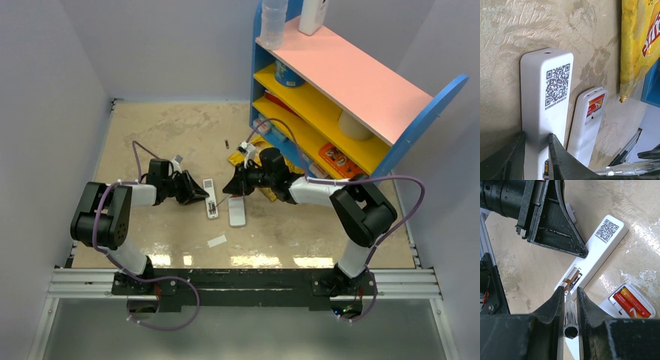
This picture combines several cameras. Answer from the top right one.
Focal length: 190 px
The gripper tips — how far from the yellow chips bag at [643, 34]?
About 20.9 centimetres
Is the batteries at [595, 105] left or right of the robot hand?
Right
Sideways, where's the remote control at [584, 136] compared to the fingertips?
Right 5.3 centimetres
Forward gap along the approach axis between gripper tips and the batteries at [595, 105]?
About 6.8 centimetres
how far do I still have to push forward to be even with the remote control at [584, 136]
About 4.0 centimetres
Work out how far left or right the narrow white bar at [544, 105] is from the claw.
Right 0.7 centimetres
